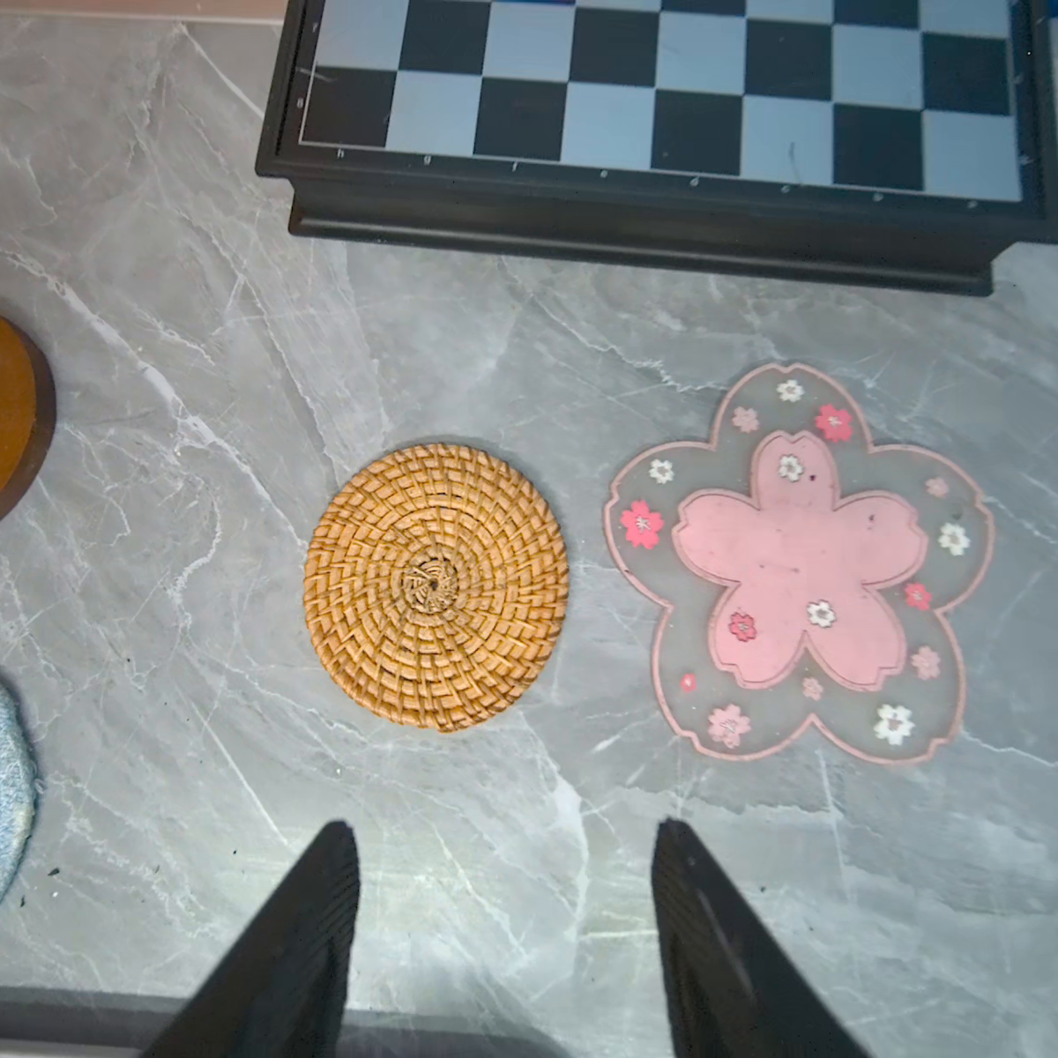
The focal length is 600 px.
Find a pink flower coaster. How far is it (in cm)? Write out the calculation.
Pixel: (802, 541)
Opposite edges: (795, 738), (802, 365)
Span in the image = √((802 − 795)² + (738 − 365)²) = 373 px
Actual span ≈ 14.5 cm
Distance from the camera = focal length × actual span / span in the image = 600 × 14.5 / 373 = 23.3 cm
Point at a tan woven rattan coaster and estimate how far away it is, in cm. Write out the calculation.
Pixel: (438, 575)
Opposite edges: (316, 532), (556, 639)
Span in the image = √((556 − 316)² + (639 − 532)²) = 263 px
Actual span ≈ 10.5 cm
Distance from the camera = focal length × actual span / span in the image = 600 × 10.5 / 263 = 24.0 cm
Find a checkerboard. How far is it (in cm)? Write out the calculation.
Pixel: (779, 93)
Opposite edges: (295, 102), (1015, 102)
Span in the image = 1015 − 295 = 720 px
Actual span ≈ 29.1 cm
Distance from the camera = focal length × actual span / span in the image = 600 × 29.1 / 720 = 24.2 cm
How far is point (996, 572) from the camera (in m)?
0.240
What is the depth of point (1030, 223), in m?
0.227
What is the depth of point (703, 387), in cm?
25.8
